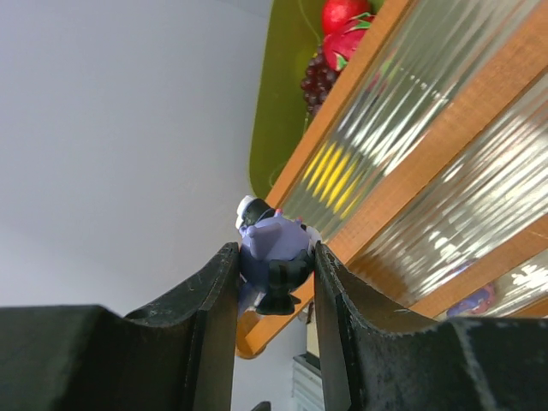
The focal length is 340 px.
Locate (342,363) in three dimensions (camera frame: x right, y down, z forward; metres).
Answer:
(0.015, 0.036, 0.079)

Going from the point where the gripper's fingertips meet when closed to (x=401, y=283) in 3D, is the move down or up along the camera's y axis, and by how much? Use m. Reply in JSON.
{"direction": "down", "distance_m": 0.060}

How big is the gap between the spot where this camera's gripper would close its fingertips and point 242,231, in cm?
2.0

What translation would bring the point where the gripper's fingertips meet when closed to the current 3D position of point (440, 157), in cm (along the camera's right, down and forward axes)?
(8.5, -4.6, 2.7)

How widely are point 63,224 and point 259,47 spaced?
0.494m

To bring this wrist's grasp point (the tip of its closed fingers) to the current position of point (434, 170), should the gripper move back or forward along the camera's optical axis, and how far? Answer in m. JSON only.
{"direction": "forward", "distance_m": 0.031}

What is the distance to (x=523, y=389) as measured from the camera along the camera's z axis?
0.096ft

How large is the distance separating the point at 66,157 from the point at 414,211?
1.656 feet

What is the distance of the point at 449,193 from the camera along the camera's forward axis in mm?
313

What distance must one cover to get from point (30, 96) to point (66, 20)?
0.128 m

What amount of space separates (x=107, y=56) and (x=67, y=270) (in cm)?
34.6

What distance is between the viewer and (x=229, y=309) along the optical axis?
106 mm

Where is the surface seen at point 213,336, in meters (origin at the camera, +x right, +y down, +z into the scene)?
(-0.017, 0.031, 0.084)

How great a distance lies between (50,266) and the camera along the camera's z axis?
51.0 cm

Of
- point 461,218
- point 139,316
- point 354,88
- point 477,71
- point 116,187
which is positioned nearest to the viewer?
point 139,316

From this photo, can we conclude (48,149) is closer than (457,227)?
No

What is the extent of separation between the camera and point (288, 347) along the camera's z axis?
2.524ft

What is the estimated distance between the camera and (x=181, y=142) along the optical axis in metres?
0.611

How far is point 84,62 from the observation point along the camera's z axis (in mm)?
519

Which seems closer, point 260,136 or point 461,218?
point 461,218

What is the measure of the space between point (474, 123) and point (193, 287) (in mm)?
152

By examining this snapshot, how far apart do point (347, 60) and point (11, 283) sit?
584 mm

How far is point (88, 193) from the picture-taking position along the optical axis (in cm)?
53.3

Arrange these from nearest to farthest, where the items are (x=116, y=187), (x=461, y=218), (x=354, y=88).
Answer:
1. (x=354, y=88)
2. (x=461, y=218)
3. (x=116, y=187)

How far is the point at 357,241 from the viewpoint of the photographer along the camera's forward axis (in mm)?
224

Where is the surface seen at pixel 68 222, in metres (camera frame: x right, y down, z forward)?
(-0.332, 0.018, 0.520)

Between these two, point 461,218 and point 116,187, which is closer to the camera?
point 461,218
